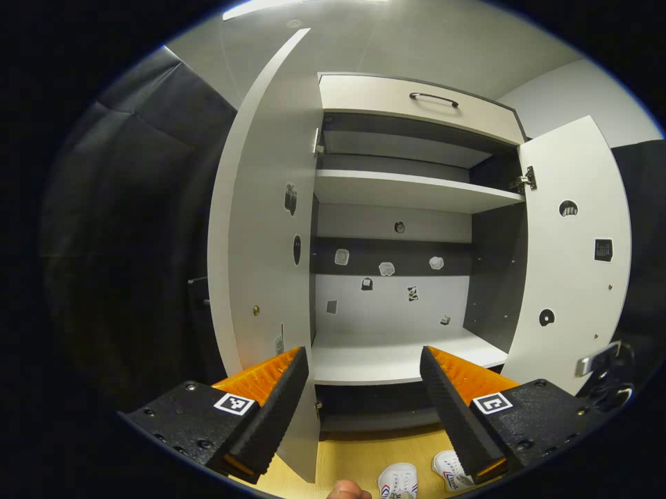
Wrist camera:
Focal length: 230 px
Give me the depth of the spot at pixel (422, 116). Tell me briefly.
33.8 centimeters from the camera.
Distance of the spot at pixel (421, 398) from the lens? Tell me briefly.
Around 44.5 centimeters.
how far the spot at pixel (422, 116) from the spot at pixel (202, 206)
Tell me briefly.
About 74.2 centimeters, straight-line.
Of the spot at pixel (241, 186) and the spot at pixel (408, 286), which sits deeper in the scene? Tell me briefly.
The spot at pixel (408, 286), I'd say.
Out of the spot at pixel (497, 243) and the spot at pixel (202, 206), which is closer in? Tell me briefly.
The spot at pixel (497, 243) sits closer.
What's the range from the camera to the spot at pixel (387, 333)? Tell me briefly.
It's about 56.5 centimeters away.
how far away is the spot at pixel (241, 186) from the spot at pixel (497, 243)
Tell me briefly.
About 54.6 centimeters, straight-line.
